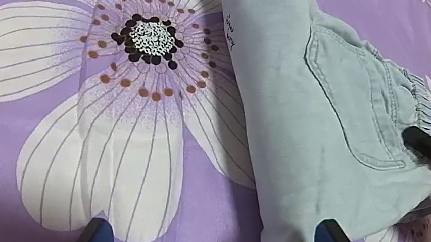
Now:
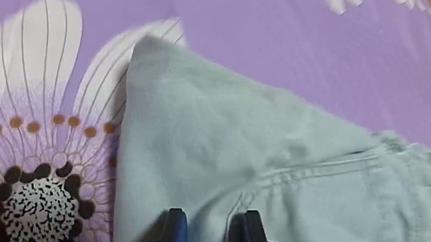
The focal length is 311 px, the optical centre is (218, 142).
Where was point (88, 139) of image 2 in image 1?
[179, 13]
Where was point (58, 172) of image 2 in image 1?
[163, 22]
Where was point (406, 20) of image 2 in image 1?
[406, 7]
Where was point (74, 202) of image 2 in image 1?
[172, 38]
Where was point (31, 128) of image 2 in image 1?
[147, 0]
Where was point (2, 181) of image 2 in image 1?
[130, 18]
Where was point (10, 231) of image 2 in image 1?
[135, 40]
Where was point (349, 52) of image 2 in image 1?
[349, 16]
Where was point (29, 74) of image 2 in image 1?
out of view
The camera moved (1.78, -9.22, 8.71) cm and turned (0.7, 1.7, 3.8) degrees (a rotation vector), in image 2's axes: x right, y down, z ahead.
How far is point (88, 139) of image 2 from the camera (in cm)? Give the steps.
Match in image 1: (179, 13)
Lens distortion: too large to triangulate
Depth by eye: about 13.5 cm
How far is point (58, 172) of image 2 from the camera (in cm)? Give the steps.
Match in image 1: (163, 22)
Lens distortion: too large to triangulate
Depth by eye: about 11.9 cm
